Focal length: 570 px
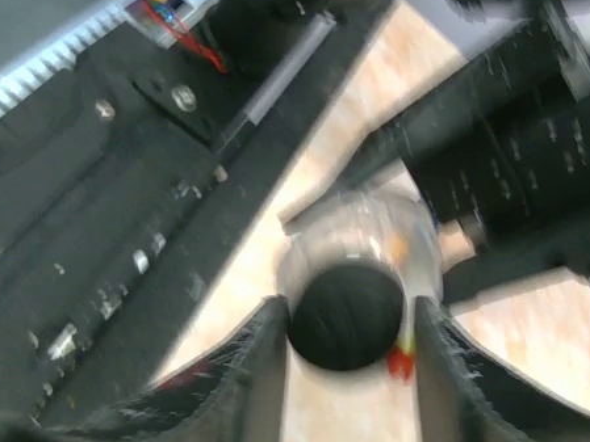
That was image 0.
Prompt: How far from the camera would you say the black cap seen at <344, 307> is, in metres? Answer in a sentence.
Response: Along the camera's viewing axis, the black cap seen at <344, 307> is 0.136 m out.

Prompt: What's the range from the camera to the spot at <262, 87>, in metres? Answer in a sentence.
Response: The camera is separated from the spot at <262, 87> by 0.450 m.

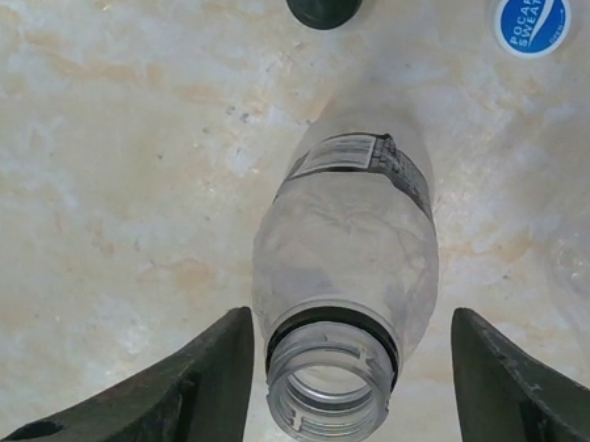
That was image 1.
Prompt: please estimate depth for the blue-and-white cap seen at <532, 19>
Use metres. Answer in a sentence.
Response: Seen from the camera, the blue-and-white cap seen at <532, 19> lies at a depth of 0.207 m.

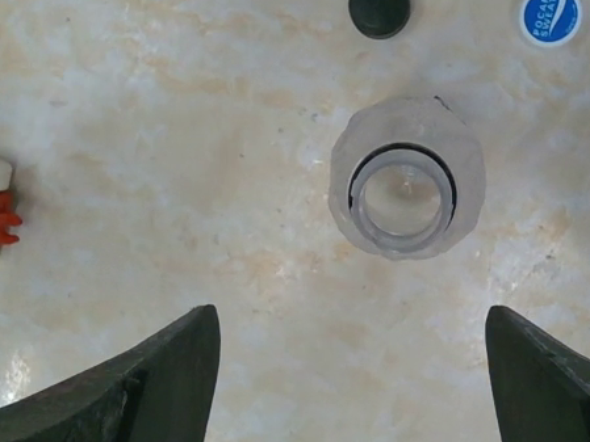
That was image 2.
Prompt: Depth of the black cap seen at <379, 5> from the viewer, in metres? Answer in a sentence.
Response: From the lens, the black cap seen at <379, 5> is about 0.273 m away.

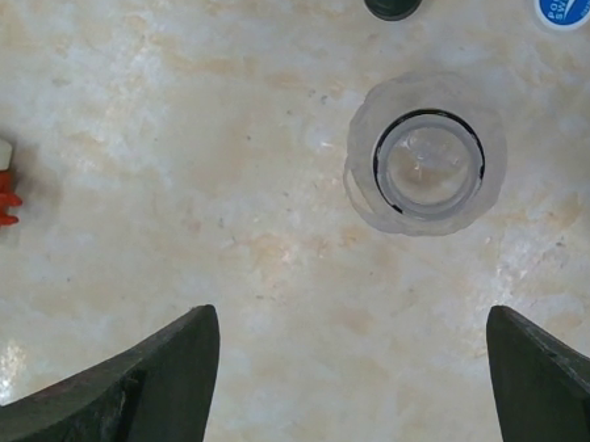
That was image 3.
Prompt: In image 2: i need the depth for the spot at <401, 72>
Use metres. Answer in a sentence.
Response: The spot at <401, 72> appears at a camera distance of 0.288 m.

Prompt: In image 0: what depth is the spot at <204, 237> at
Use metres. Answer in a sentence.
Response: From where the picture was taken, the spot at <204, 237> is about 0.371 m away.

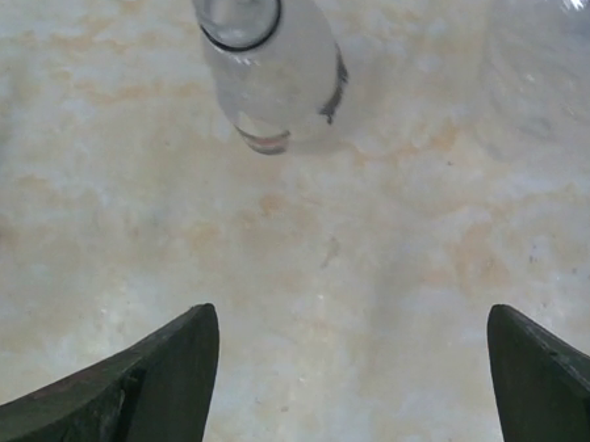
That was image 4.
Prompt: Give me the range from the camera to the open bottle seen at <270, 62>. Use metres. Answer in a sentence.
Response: The z-distance from the camera to the open bottle seen at <270, 62> is 0.216 m.

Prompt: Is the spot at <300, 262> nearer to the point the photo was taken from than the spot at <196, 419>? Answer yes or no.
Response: no

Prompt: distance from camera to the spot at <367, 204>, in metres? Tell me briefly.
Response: The spot at <367, 204> sits 0.337 m from the camera.

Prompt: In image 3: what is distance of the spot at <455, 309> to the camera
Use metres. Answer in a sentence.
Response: The camera is separated from the spot at <455, 309> by 0.303 m.

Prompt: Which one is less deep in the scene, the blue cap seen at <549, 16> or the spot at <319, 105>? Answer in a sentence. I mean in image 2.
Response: From the camera's viewpoint, the closer of the blue cap seen at <549, 16> and the spot at <319, 105> is the blue cap seen at <549, 16>.

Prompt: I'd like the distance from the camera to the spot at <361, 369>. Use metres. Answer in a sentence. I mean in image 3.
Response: The spot at <361, 369> lies at roughly 0.321 m from the camera.

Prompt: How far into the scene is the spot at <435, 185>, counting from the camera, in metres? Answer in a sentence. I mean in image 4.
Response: The spot at <435, 185> lies at roughly 0.329 m from the camera.

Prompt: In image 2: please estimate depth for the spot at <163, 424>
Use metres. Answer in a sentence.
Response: The estimated depth of the spot at <163, 424> from the camera is 0.107 m.

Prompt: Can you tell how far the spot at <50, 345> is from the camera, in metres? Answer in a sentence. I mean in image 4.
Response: The camera sees the spot at <50, 345> at a depth of 0.375 m.

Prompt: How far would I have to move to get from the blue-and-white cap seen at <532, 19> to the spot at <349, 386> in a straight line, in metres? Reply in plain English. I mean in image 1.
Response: Straight-line distance, the blue-and-white cap seen at <532, 19> to the spot at <349, 386>: 0.161 m.

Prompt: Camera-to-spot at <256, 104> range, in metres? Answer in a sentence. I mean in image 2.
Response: Looking through the camera, the spot at <256, 104> is about 0.308 m away.

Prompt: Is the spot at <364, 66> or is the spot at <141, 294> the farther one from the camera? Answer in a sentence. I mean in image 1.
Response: Of the two, the spot at <364, 66> and the spot at <141, 294>, the farther is the spot at <141, 294>.

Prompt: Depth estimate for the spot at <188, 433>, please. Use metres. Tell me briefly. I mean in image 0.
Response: The scene depth at the spot at <188, 433> is 0.071 m.

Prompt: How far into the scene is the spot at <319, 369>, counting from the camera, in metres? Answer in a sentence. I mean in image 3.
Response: The photo places the spot at <319, 369> at a depth of 0.326 m.

